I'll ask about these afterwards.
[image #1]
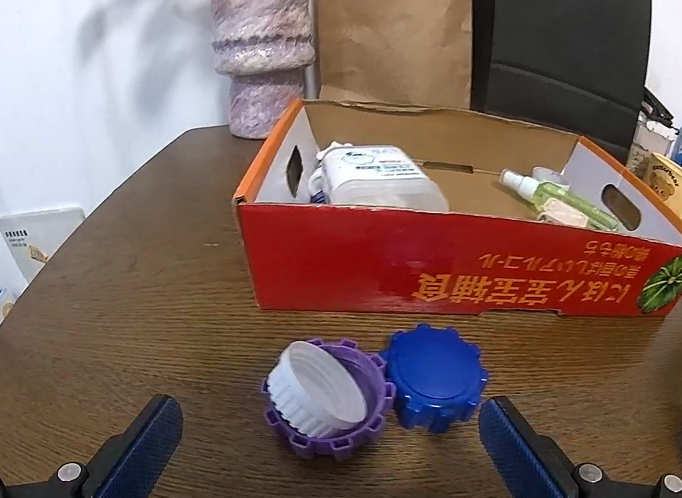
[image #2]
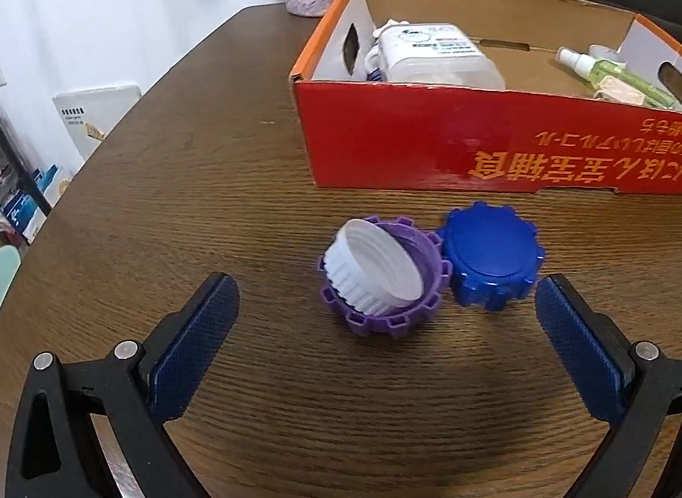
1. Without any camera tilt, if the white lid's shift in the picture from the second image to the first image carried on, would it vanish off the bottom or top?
bottom
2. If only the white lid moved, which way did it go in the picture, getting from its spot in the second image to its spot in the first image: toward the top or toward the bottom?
toward the bottom
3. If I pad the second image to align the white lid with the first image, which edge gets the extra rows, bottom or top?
top
